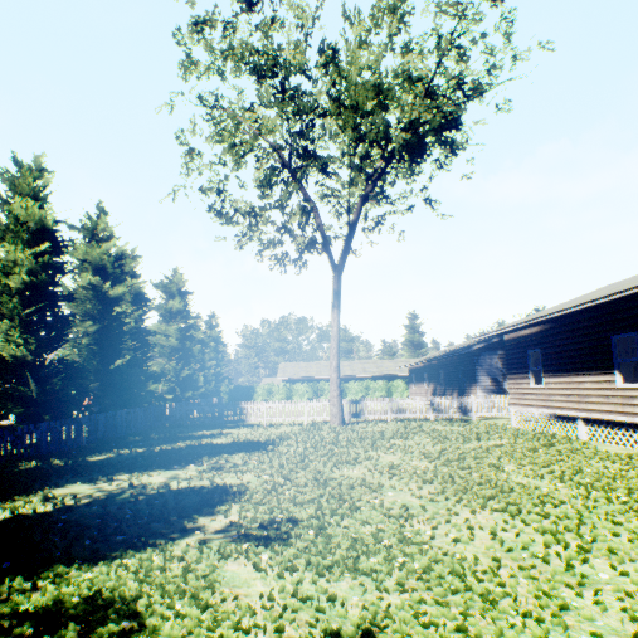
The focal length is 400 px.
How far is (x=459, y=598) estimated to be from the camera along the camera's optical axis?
3.97m

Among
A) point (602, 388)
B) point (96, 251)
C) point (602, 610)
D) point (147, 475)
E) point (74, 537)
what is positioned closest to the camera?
point (602, 610)

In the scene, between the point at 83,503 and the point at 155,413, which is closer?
the point at 83,503

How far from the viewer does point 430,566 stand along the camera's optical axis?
4501 millimetres

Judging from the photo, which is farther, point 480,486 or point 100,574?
point 480,486

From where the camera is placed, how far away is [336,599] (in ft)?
12.8

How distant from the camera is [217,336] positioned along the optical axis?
168 feet

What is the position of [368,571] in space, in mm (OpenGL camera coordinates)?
(547, -2892, -4413)

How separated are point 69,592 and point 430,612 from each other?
12.3ft

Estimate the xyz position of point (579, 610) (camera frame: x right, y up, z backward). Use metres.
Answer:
(2.45, -2.77, -3.75)

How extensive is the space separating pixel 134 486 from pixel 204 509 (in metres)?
2.67

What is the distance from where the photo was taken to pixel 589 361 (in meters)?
14.1

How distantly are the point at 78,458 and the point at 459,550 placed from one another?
39.8 ft

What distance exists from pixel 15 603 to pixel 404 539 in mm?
4594

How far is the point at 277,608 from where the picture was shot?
12.3 feet

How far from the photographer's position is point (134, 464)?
430 inches

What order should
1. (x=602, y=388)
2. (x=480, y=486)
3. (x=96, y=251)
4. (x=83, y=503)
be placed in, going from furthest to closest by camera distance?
(x=96, y=251), (x=602, y=388), (x=480, y=486), (x=83, y=503)

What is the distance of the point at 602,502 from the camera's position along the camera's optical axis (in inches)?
274

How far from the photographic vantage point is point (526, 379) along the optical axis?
18.0 metres

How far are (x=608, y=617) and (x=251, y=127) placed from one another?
75.5 feet

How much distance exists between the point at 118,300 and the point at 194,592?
67.1 ft

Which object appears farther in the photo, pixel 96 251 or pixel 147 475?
pixel 96 251

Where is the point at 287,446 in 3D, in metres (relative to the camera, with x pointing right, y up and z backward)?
(-1.19, -4.72, -14.41)
